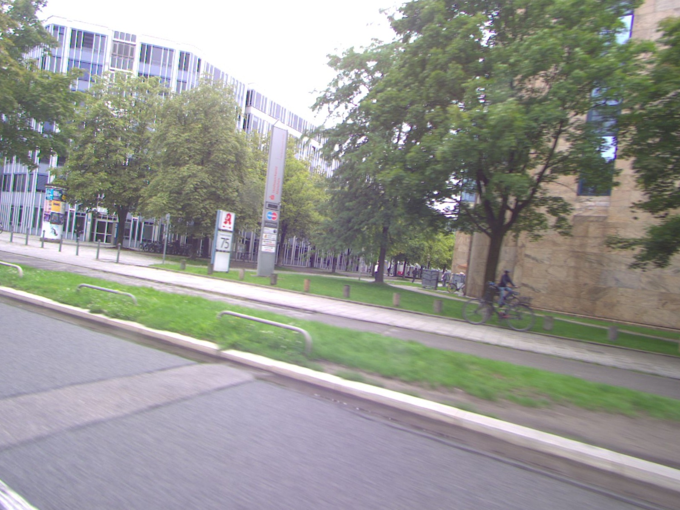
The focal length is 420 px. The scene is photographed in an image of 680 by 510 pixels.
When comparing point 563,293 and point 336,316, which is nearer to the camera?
point 336,316

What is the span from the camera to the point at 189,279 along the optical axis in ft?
49.1

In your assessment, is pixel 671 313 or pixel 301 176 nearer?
pixel 671 313

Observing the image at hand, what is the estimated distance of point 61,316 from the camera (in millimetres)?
7418

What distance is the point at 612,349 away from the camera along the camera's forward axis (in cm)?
1057

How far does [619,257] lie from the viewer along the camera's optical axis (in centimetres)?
2148

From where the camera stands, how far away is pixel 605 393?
20.2 ft

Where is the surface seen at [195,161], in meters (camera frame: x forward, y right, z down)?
(26.81, -9.38, -5.83)

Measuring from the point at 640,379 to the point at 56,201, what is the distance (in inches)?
1366

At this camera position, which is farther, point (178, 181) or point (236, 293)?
point (178, 181)

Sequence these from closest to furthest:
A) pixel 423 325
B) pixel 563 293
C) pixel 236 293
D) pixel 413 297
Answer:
pixel 423 325 → pixel 236 293 → pixel 413 297 → pixel 563 293

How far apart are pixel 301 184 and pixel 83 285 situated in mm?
26349

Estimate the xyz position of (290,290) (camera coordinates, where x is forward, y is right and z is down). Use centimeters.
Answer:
(1466, -177, 121)

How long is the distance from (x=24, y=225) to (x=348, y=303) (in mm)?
47025

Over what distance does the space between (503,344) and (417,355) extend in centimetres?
317

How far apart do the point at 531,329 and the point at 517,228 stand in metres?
5.85

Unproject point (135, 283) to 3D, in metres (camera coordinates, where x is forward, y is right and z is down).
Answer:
(12.09, -6.07, 0.82)

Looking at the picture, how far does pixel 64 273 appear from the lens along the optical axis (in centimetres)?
1194

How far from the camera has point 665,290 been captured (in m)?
20.5

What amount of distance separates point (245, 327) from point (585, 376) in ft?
19.2

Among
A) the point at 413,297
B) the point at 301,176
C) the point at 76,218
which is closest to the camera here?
the point at 413,297

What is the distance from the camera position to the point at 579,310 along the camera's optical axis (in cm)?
2216

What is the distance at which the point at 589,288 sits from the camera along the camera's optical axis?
2203 centimetres
